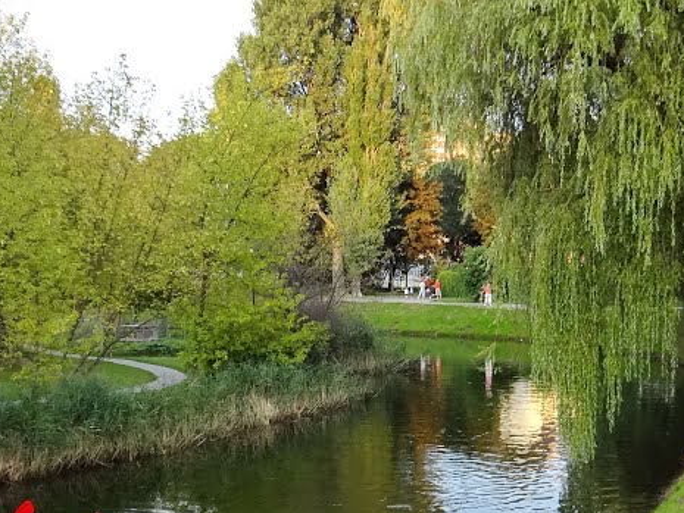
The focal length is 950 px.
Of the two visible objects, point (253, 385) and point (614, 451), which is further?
point (253, 385)

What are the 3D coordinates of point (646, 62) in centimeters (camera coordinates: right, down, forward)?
(410, -261, 1279)

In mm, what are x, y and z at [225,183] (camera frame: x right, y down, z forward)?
(-3149, -1987, 25790)

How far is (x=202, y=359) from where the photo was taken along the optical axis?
85.5 ft

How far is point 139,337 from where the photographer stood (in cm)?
3980

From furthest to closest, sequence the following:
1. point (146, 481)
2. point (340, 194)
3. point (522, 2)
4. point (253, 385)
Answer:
point (340, 194)
point (253, 385)
point (146, 481)
point (522, 2)

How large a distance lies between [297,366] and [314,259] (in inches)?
351

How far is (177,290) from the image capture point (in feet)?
83.2

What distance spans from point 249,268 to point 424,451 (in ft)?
23.7

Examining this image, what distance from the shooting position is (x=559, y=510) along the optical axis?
16.4 meters

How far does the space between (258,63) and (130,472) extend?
28.9 metres

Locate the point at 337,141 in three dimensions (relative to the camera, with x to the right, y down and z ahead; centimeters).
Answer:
(-19, -510, 4233)

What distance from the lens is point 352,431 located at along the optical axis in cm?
2485

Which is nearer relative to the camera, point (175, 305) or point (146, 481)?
point (146, 481)

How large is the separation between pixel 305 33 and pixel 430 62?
32944 millimetres

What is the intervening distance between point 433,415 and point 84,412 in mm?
10572

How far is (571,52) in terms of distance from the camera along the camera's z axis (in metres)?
12.8

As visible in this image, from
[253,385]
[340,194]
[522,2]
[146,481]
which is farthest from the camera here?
[340,194]

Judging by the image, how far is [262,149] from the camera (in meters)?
26.4

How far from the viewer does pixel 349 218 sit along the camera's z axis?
3709 centimetres

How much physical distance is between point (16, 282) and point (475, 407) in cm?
1433

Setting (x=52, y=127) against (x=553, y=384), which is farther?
(x=52, y=127)

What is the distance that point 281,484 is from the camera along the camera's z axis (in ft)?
62.4
